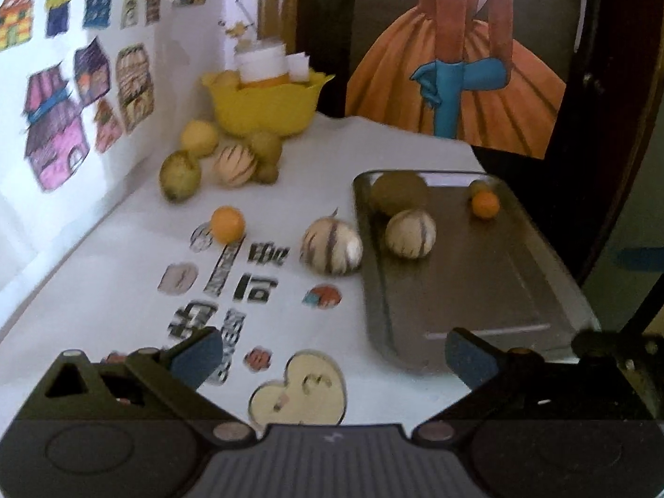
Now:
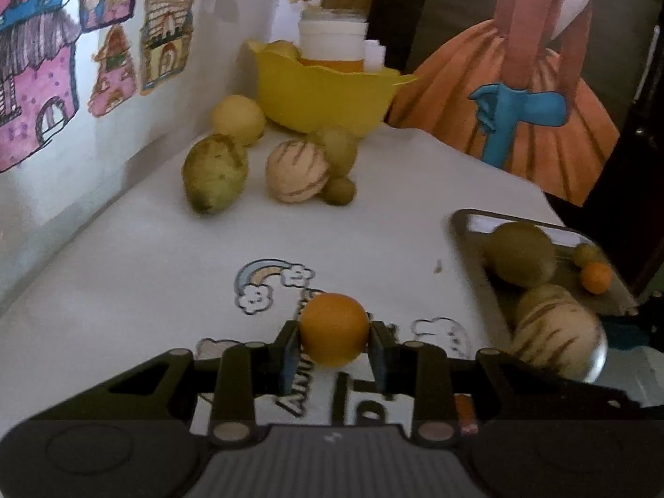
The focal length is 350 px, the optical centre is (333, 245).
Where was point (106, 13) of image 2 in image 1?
[94, 93]
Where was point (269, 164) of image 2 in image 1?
[215, 164]
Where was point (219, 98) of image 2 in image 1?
[185, 123]
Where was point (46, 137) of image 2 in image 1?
[74, 168]
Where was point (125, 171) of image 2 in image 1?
[124, 182]
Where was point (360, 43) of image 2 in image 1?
[282, 61]
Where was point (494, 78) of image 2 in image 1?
[429, 57]
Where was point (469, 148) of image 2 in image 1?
[420, 123]
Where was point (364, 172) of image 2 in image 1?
[298, 157]
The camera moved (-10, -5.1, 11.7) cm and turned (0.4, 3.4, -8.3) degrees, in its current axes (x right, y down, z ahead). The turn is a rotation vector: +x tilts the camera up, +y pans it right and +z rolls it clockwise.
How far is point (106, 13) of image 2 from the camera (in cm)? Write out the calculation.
Match in image 1: (94, 93)
Lens distortion: too large to triangulate
Depth ≈ 13.7 cm
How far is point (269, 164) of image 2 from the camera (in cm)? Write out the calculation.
Match in image 1: (215, 164)
Lens distortion: too large to triangulate
Depth ≈ 27.2 cm
